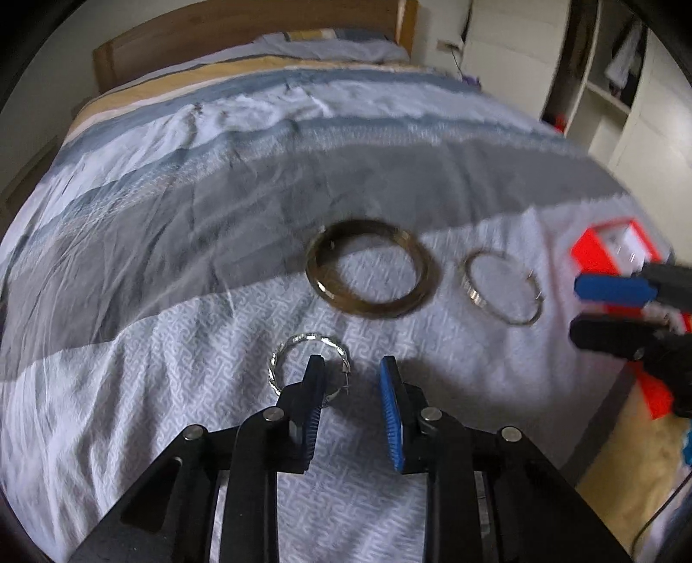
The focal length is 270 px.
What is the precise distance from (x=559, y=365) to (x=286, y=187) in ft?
0.799

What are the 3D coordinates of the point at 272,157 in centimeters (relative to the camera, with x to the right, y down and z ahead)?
(-8.0, -13.9, 23.6)

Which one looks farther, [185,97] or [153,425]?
[185,97]

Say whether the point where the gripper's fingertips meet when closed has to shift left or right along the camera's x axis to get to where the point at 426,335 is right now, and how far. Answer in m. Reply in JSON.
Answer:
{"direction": "right", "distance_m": 0.040}

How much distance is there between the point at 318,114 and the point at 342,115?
0.117 feet

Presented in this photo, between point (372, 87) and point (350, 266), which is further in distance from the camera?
point (372, 87)

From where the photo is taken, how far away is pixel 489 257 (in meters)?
0.178

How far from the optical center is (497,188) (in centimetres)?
24.1

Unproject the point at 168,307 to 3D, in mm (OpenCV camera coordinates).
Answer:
(-111, 8, 134)

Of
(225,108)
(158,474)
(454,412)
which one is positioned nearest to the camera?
(158,474)

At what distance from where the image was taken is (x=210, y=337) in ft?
0.416

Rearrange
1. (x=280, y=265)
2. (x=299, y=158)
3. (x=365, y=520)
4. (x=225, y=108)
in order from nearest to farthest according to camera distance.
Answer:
1. (x=365, y=520)
2. (x=280, y=265)
3. (x=299, y=158)
4. (x=225, y=108)

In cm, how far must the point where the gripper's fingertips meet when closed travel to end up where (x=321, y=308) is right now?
3.4

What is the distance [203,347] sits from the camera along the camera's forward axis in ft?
0.405

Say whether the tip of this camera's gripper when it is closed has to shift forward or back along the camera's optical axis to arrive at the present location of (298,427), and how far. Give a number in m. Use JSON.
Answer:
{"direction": "back", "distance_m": 0.058}

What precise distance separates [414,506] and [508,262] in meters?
0.175

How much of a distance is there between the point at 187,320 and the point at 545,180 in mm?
433

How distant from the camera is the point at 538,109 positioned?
976mm

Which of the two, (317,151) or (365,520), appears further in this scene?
(317,151)

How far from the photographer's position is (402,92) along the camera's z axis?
18.91 inches

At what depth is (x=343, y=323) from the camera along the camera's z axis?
0.138 metres

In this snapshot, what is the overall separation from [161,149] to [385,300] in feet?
1.262

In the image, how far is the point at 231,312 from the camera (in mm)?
137

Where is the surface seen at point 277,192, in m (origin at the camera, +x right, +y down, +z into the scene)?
(-0.060, -0.084, 0.200)

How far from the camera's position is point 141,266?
15.0cm

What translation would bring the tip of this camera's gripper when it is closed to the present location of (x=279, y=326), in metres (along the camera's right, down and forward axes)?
(-0.037, -0.018, 0.004)

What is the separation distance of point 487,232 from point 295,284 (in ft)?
0.515
